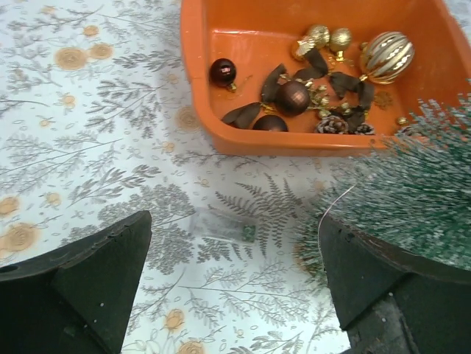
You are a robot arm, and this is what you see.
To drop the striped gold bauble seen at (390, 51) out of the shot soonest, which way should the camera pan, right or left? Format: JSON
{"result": "left"}

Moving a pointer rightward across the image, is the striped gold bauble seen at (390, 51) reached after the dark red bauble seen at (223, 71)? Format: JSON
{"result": "yes"}

